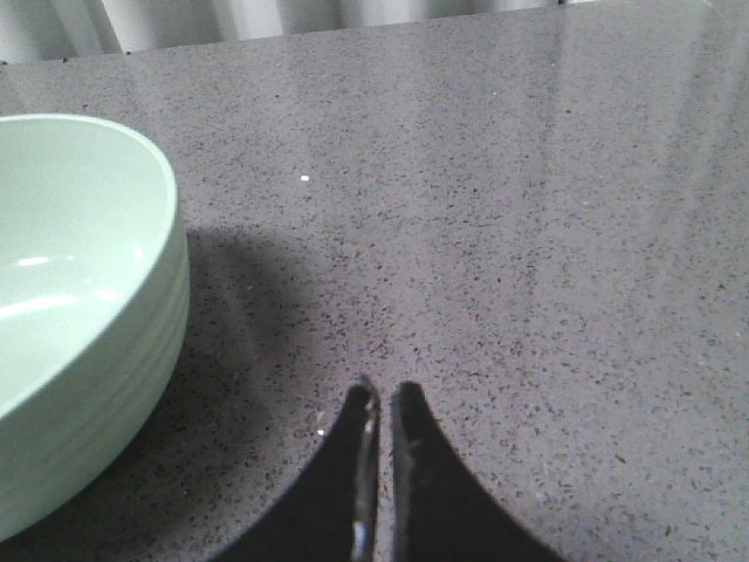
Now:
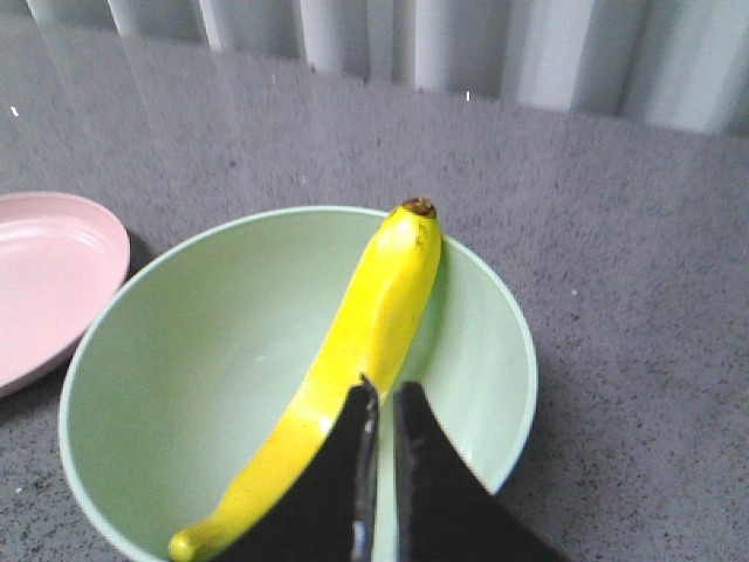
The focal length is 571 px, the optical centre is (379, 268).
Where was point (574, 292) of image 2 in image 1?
[304, 177]
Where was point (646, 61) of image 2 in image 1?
out of view
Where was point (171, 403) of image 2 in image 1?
out of view
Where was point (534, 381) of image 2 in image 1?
[177, 206]
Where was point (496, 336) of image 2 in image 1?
[162, 197]
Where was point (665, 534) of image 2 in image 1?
[414, 348]
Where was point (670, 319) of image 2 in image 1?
[396, 172]
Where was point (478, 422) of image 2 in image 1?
hidden
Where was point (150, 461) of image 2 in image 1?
out of view
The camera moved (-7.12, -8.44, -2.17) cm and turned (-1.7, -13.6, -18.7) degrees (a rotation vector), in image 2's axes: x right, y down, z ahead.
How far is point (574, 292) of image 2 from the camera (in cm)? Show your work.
Same point in image 1: (304, 177)
Lens distortion: small
With the camera's turn undone = (304, 177) rotated by (1.7, 13.6, 18.7) degrees = (474, 162)
Parallax in y = 162 - 292 = -130 px
Pixels from centre = 162 - 268 = -106 px
Depth = (focal length × move down - pixels from centre × move ahead) / parallax = (571 × (-8.44) - (-106) × (-2.17)) / (-130) = (-4819.24 - 230.02) / (-130) = -5049.26 / (-130) = 38.8 cm
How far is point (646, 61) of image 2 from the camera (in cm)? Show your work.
Same point in image 1: out of view, so can't triangulate
Estimated depth ≈ 54.9 cm
